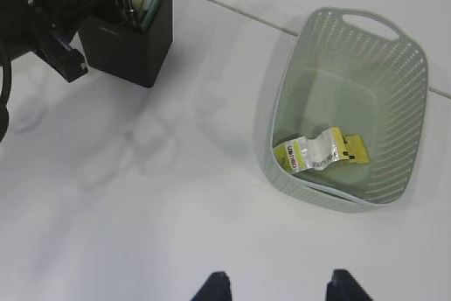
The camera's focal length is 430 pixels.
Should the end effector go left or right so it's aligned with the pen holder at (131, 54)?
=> left
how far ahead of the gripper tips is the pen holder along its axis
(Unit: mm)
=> 360 millimetres
